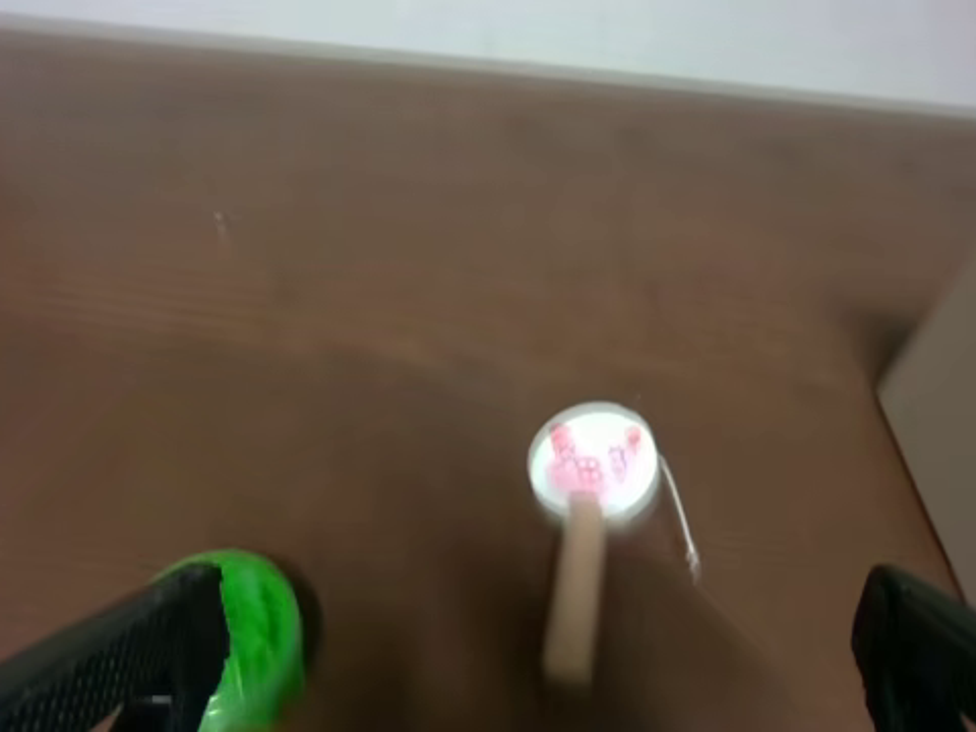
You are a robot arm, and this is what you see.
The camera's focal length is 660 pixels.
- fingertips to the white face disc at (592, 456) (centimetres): 16
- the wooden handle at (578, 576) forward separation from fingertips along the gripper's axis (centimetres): 10
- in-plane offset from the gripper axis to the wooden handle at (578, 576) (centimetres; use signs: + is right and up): [2, -9]
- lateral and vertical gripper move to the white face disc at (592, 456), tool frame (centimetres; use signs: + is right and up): [2, -7]
